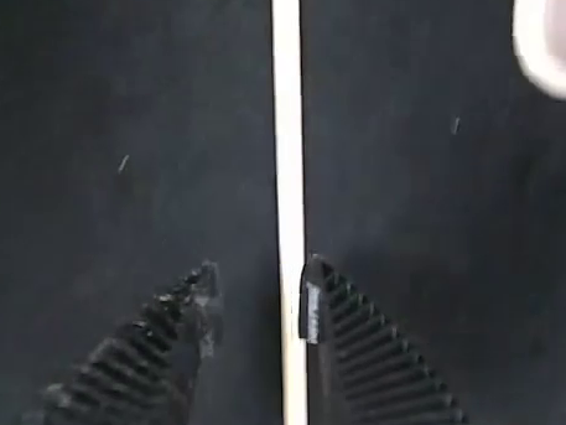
The distance between the lens and the loose chopstick at (287,103) is 141 millimeters.
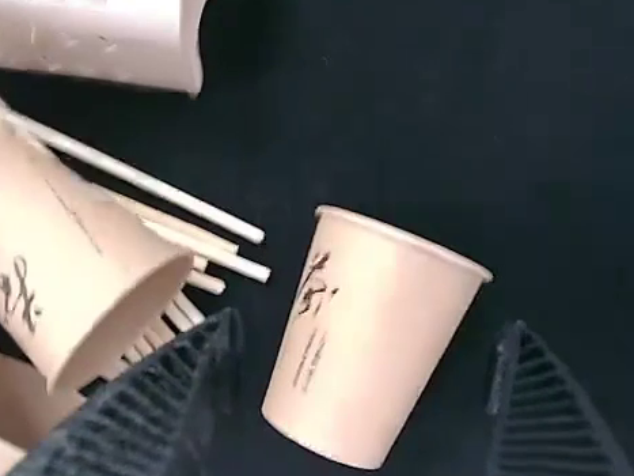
The distance between the lens and the lone paper cup at (376,369) is 227 millimeters.
